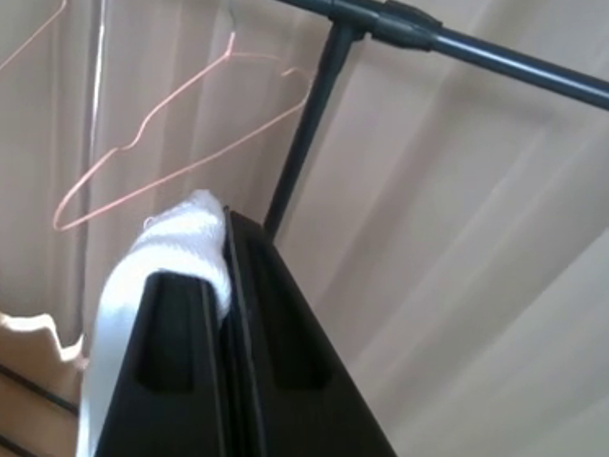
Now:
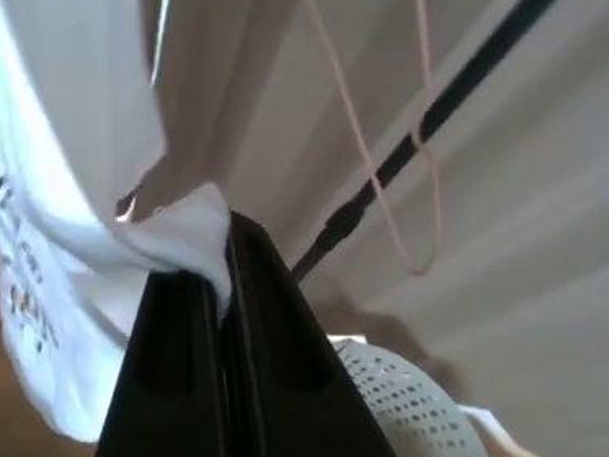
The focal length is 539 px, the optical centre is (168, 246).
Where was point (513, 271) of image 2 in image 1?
[433, 366]
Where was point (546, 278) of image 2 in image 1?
[461, 368]
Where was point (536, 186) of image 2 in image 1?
[425, 276]
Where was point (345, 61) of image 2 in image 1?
[246, 179]
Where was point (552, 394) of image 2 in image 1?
out of view
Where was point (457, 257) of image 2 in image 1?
[381, 357]
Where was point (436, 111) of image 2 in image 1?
[287, 184]
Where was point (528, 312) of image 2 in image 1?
[457, 408]
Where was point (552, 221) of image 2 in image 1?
[450, 309]
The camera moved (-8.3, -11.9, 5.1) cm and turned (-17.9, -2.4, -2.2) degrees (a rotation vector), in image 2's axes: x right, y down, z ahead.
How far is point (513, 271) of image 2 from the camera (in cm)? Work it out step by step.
In image 1: (433, 366)
Lens distortion: small
Without the rotation = (433, 366) rotated by (17.9, 2.4, 2.2) degrees = (454, 207)
Disparity in y = 207 − 271 = -64 px
Pixels from centre = 207 − 246 = -39 px
Depth = (focal length × move down − pixels from centre × move ahead) / disparity = (539 × (-11.9) − (-39) × 5.1) / (-64) = (-6414.1 − (-198.9)) / (-64) = -6215.2 / (-64) = 97.1 cm
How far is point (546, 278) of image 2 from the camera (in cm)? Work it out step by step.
In image 1: (461, 368)
Lens distortion: too large to triangulate
Depth by eye ≈ 92.3 cm
